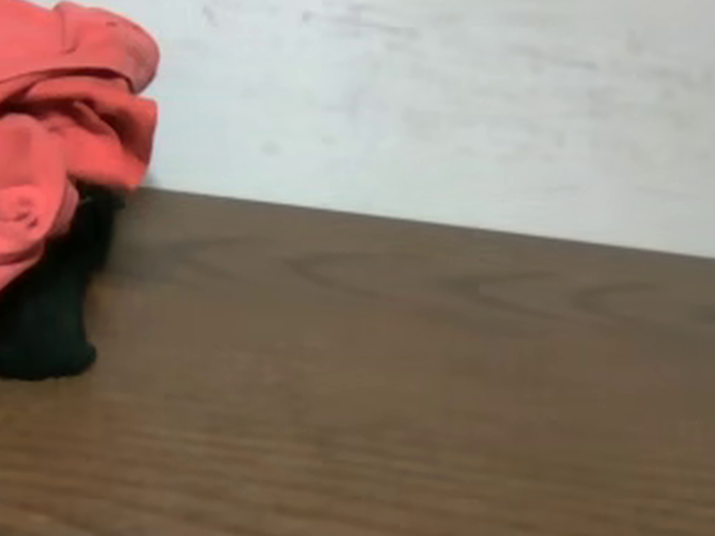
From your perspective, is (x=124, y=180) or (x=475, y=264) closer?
(x=124, y=180)

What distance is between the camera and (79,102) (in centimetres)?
36.7

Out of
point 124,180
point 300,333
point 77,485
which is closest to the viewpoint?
point 77,485

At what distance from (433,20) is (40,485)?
16.24 inches

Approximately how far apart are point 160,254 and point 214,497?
22.3 centimetres

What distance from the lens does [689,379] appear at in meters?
0.505

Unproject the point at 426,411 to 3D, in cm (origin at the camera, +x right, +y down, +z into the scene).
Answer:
(3.6, 7.7, 42.3)

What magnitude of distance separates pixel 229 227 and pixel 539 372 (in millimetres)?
242

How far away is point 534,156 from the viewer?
63.5cm

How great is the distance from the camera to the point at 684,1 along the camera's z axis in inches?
23.33

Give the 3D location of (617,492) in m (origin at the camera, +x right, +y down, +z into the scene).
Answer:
(0.128, 0.111, 0.392)

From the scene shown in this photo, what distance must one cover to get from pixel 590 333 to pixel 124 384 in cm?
30.6

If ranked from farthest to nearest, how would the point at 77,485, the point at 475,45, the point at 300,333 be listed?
the point at 475,45, the point at 300,333, the point at 77,485

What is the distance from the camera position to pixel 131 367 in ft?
1.336

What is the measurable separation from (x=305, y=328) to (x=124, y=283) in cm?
11.4

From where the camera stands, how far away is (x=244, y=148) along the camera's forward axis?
60.7 centimetres

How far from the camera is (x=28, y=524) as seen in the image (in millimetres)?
305

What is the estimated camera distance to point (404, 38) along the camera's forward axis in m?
0.582

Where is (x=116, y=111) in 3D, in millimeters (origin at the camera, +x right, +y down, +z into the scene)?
(-113, -72, 373)

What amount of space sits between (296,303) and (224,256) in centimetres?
6.9

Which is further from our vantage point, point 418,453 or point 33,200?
point 418,453

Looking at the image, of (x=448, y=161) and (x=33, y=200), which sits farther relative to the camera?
(x=448, y=161)

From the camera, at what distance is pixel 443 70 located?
59.6 cm
